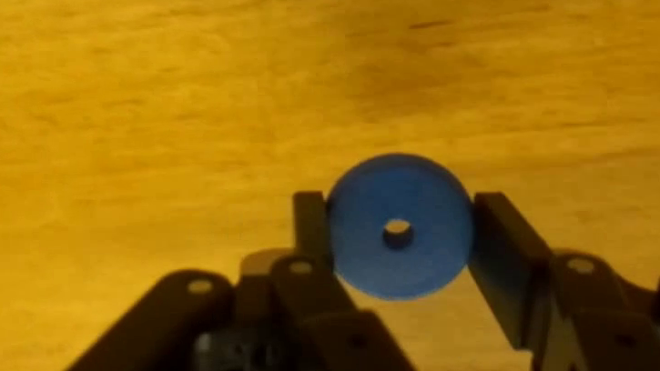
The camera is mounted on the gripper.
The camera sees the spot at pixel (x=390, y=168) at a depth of 0.161 meters.
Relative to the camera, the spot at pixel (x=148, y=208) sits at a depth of 0.226 meters.
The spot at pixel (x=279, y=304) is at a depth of 0.116 meters.
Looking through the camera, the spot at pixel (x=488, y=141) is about 0.209 meters away.
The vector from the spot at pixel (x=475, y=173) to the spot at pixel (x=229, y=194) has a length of 0.080 meters.
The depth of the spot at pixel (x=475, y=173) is 0.213 meters.
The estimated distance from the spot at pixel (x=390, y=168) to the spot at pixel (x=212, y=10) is 0.082 meters.
